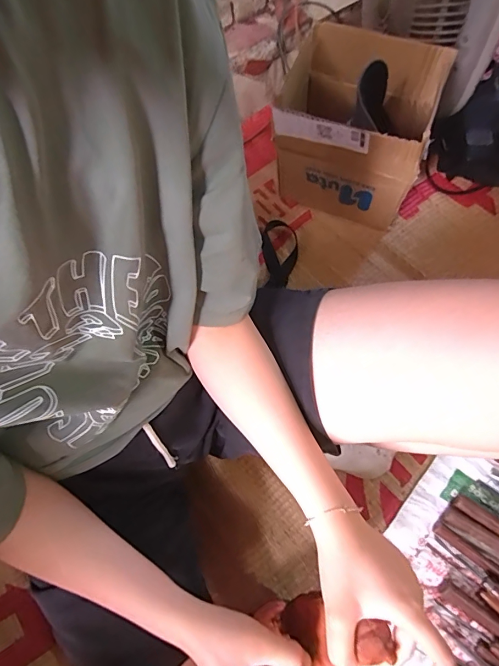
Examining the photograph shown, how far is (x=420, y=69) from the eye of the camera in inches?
25.59

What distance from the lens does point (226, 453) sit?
0.48 m

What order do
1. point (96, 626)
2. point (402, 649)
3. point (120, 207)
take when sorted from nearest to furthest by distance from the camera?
point (120, 207) → point (402, 649) → point (96, 626)

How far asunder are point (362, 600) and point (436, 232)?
2.147 feet

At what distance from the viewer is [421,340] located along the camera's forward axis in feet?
1.07

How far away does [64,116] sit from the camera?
19.5cm

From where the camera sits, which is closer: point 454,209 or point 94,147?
point 94,147

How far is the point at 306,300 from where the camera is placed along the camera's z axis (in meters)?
0.42

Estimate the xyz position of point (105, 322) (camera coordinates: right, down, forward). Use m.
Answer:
(-0.101, -0.007, 0.288)

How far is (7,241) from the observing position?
0.643ft

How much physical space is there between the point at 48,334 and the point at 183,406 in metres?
0.17

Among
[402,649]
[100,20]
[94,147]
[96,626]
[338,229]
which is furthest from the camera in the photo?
[338,229]

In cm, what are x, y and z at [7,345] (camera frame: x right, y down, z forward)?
(-13.6, 0.7, 23.2)

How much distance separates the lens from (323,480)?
1.189 feet

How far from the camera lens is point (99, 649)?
15.58 inches

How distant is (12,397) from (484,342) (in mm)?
330

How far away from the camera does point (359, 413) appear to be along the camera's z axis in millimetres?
357

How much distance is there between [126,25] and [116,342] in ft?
0.63

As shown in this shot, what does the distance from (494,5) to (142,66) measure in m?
0.68

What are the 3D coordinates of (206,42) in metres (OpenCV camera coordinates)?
(-0.022, -0.147, 0.209)

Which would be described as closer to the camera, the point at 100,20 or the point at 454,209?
the point at 100,20

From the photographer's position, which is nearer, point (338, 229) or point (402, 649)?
point (402, 649)

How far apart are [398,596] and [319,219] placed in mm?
636
